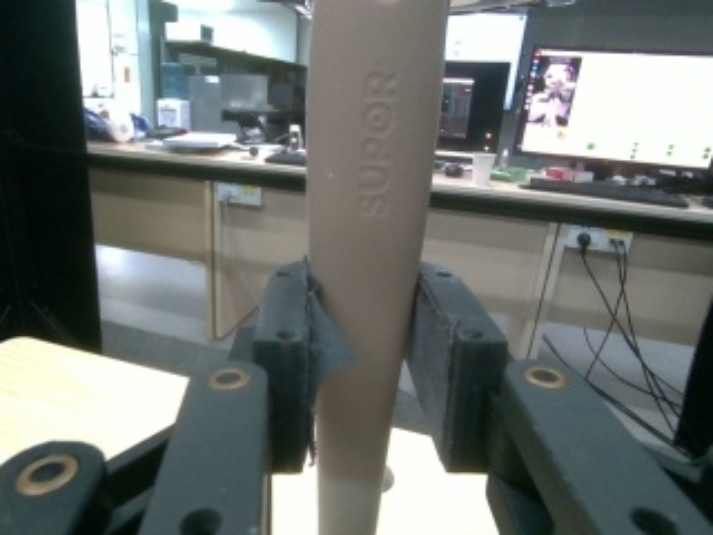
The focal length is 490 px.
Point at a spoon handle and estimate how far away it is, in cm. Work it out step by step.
Location: (368, 224)
Edge pixels: (310, 261), (416, 270)
Size in the image = √((416 − 310)² + (270 − 261)²) = 106 px
Real size ≈ 2.1 cm
Depth = focal length × real size / size in the image = 490 × 2.1 / 106 = 9.7 cm
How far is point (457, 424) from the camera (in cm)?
7.8
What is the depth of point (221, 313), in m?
1.82
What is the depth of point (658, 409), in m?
1.51
